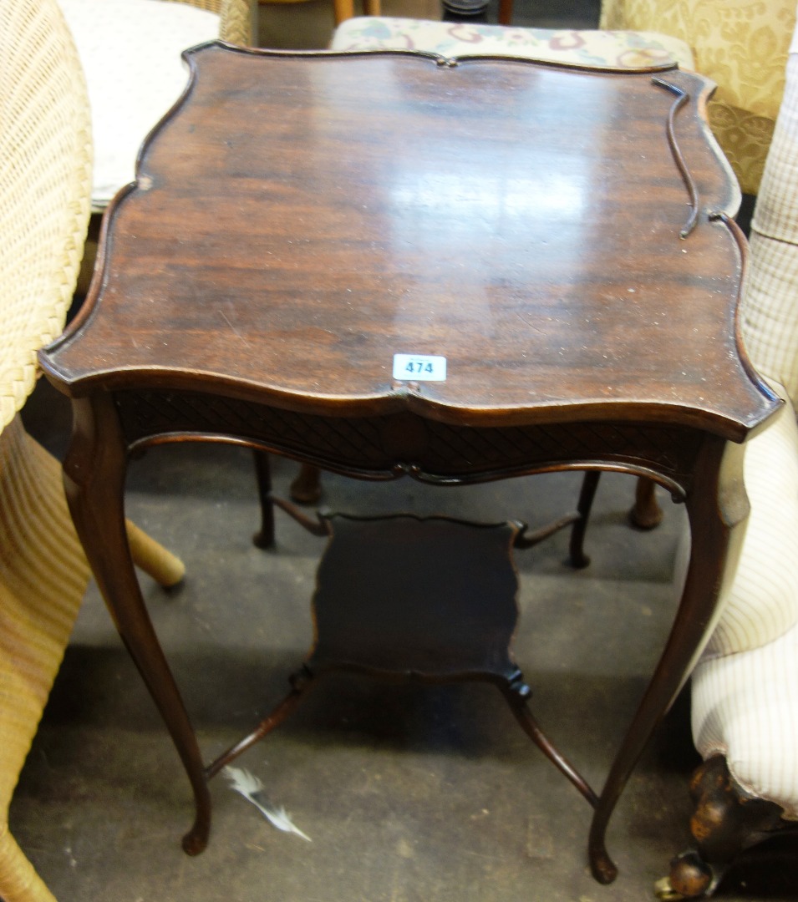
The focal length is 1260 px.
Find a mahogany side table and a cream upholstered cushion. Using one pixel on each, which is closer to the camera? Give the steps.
Mahogany side table: pixel (419, 307), depth: about 90.9 cm
Cream upholstered cushion: pixel (509, 43), depth: about 150.4 cm
Compare the depths: 90.9 < 150.4
Answer: mahogany side table
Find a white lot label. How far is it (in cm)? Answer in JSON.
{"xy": [419, 368], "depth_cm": 86.2}
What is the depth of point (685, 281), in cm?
92.2
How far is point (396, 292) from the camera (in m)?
0.920
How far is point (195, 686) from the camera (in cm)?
134.3
